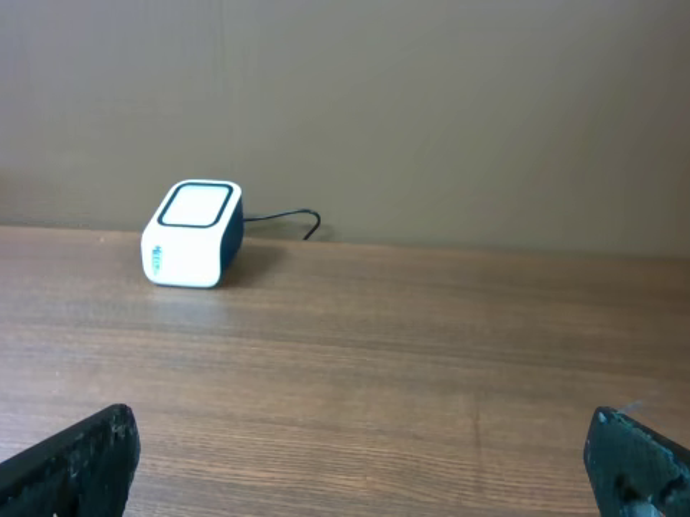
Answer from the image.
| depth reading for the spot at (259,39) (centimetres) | 54.4 |
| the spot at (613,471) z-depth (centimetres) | 8.3 |
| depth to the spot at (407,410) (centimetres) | 35.6 |
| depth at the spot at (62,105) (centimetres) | 61.0 |
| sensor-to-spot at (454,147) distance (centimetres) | 57.1 |
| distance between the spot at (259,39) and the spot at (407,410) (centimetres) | 44.1 |
